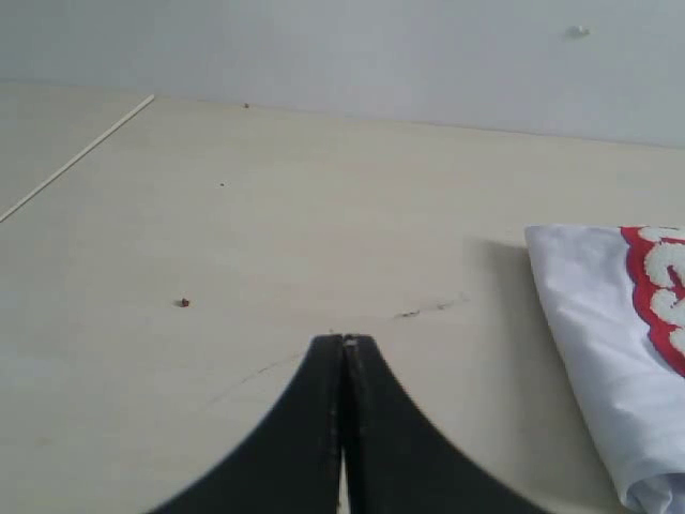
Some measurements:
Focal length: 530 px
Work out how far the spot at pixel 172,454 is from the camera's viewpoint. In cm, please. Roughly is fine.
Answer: 29
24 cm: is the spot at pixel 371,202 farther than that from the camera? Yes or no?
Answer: yes
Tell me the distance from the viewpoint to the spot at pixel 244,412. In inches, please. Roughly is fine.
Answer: 12
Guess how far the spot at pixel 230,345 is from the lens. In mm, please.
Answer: 352
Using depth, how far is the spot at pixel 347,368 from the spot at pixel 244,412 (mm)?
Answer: 234
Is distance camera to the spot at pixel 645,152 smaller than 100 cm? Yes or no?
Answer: yes
